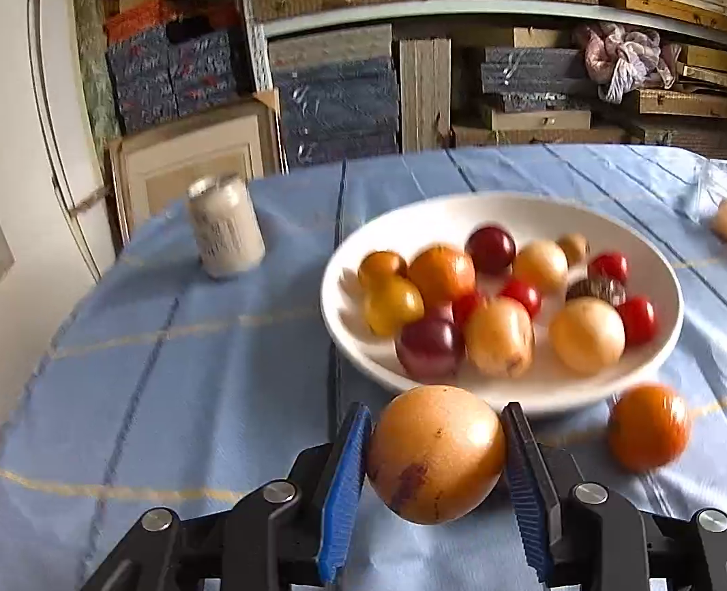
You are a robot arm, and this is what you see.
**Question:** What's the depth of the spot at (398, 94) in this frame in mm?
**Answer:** 1248 millimeters

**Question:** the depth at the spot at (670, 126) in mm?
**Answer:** 1072 millimeters

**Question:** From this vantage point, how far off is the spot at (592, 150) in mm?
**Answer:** 598 millimeters

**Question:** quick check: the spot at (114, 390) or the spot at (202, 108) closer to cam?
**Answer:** the spot at (114, 390)

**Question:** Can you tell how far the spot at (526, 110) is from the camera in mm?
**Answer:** 1195 millimeters

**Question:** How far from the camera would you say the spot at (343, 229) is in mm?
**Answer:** 453 millimeters

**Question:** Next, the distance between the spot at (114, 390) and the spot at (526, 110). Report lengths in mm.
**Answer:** 1335 millimeters

